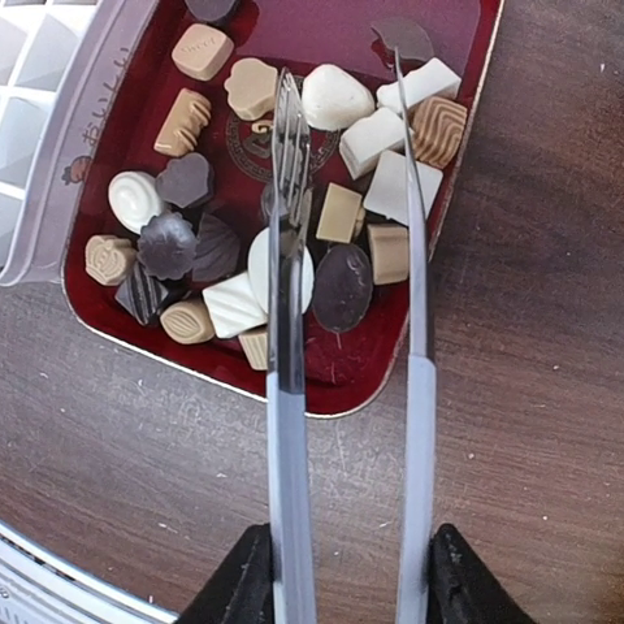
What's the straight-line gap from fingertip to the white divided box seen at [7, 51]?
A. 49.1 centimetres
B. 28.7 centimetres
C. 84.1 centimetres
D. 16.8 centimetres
B.
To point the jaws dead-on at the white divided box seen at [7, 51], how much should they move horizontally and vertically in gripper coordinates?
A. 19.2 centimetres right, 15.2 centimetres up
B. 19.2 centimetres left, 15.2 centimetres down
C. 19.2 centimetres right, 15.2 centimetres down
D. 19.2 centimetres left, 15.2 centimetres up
D.
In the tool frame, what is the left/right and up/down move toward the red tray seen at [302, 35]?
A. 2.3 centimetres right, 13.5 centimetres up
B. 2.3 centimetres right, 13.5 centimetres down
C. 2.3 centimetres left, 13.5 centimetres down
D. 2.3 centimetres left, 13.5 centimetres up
D.
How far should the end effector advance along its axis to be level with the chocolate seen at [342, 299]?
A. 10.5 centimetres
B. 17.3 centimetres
A.
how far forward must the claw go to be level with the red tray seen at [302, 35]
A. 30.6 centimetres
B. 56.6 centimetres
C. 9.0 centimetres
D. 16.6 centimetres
D.
